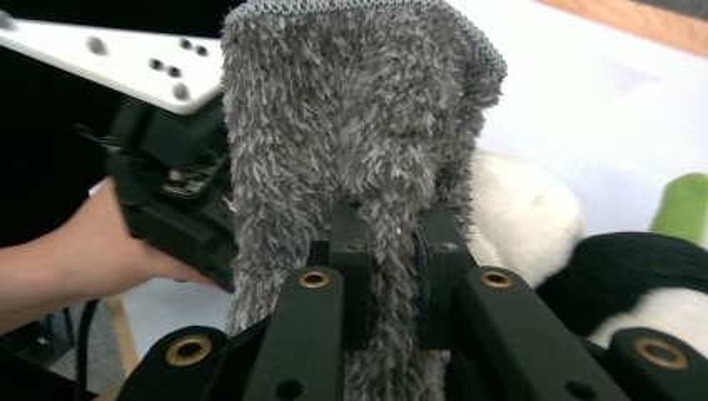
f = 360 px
- Less than 0.2 meters from the camera: is that where pixel (545, 22) is? Return a boolean.
- false
- Tell which is farther away: pixel (595, 127) or pixel (96, 253).
- pixel (595, 127)
- Camera-wise, pixel (545, 152) or pixel (414, 371), which is closer?
- pixel (414, 371)
- In terms of depth, which comes first from the camera: pixel (606, 40) or pixel (493, 89)?
- pixel (493, 89)
- Find the distance between pixel (606, 40) and pixel (96, 253).
- around 0.431 meters
- Find the distance between pixel (545, 152) and pixel (414, 371).
- around 0.258 meters
